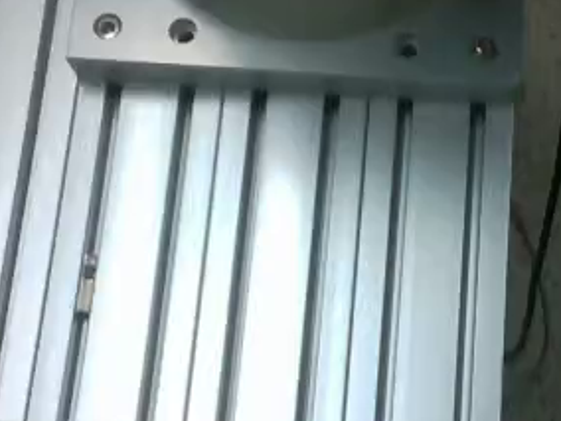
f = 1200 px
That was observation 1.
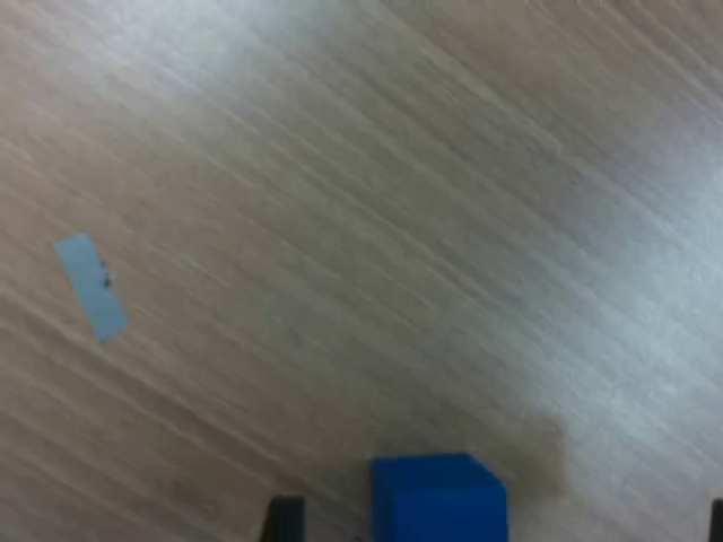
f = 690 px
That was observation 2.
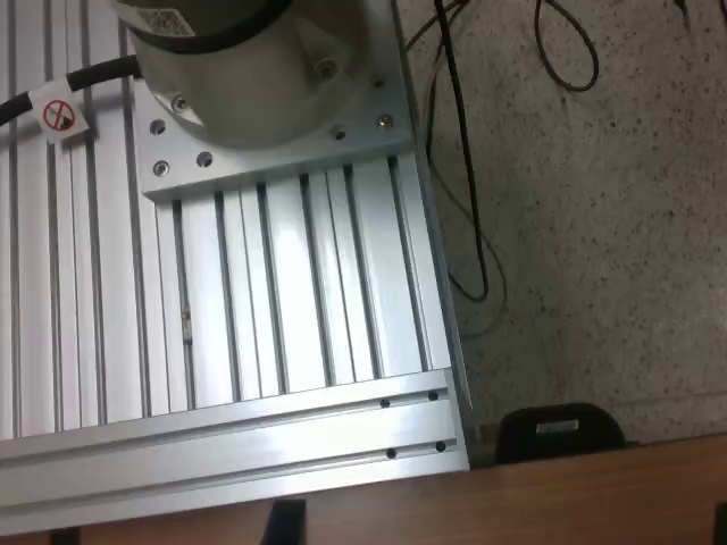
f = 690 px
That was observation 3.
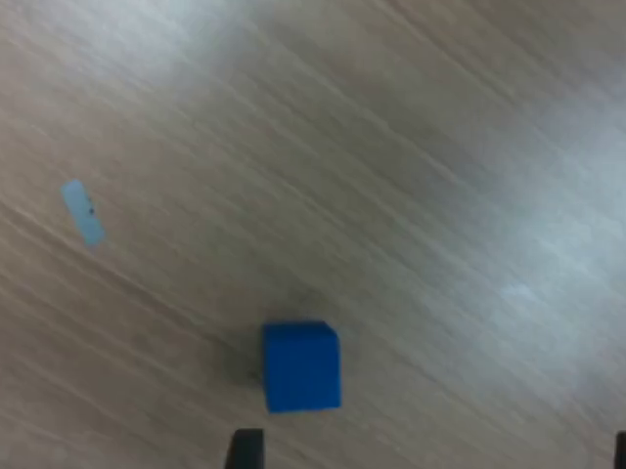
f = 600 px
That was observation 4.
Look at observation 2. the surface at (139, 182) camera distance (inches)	6.2
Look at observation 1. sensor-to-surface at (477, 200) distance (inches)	19.0
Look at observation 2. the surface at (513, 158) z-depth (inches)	6.9
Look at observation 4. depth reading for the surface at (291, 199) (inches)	9.0
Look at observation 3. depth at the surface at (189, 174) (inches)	18.1
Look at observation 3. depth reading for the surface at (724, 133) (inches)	47.5
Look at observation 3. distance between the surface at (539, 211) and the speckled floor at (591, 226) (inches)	3.6
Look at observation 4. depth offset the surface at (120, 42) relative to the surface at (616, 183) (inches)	-1.5
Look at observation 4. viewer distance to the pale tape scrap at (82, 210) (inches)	8.5
